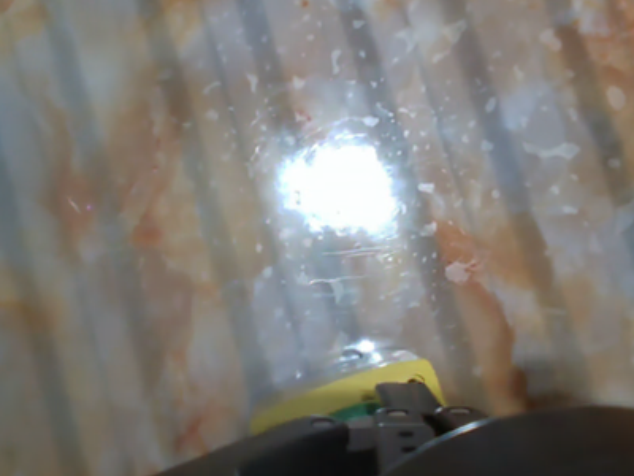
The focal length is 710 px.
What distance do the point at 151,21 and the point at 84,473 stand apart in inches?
8.29

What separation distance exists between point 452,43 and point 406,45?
2.1 centimetres

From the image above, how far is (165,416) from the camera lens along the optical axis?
322 mm

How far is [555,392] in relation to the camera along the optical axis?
324 millimetres

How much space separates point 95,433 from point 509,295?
0.197 meters

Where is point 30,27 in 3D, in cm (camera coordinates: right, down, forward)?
(-13.6, -10.0, 33.5)

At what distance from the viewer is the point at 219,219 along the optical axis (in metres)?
0.329

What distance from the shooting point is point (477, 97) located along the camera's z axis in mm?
333

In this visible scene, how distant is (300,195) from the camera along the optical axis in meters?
0.330

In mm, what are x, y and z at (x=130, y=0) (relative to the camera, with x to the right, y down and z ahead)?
(-88, -112, 336)

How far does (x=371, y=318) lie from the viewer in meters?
0.326

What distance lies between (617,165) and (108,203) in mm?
233

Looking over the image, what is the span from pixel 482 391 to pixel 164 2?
0.232 metres

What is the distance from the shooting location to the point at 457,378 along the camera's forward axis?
12.76 inches

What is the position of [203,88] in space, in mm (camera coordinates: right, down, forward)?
(-53, -70, 333)

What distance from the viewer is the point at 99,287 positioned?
326mm

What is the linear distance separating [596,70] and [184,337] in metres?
0.224

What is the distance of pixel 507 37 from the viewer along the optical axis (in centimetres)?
33.5
